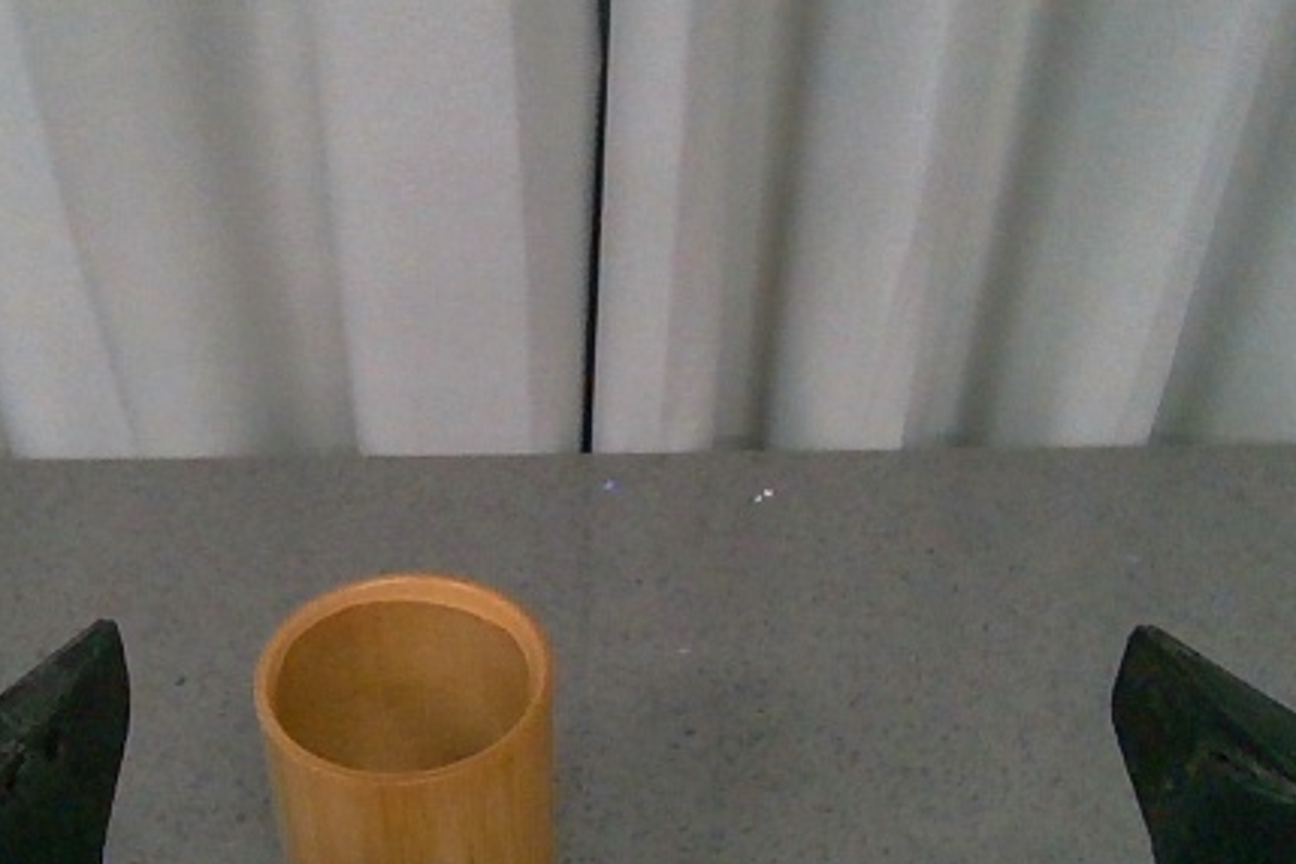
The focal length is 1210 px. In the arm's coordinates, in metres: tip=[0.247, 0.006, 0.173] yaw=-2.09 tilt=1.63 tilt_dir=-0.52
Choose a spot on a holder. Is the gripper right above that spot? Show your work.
Holder: pixel (409, 814)
Spot straight below the gripper: below the image
Error right in the image ≈ -0.035 m
Error up in the image ≈ 0.141 m
Image right, in the arm's axes = (cos(yaw), sin(yaw)) = (cos(-2.09), sin(-2.09)) = (-0.496, -0.868)
Image up, in the arm's axes = (-sin(yaw), cos(yaw)) = (0.868, -0.496)
Move = error right * image right + error up * image up = -0.035 * (-0.496, -0.868) + 0.141 * (0.868, -0.496) = (0.140, -0.040) m
Goal = tip + move = (0.247, 0.006) + (0.140, -0.040) = (0.387, -0.034) m
Length of the move = sqrt(0.140^2 + (-0.040)^2) = 0.146 m
Lined up (within 0.02 m)? 0.146 >= 0.02, so no
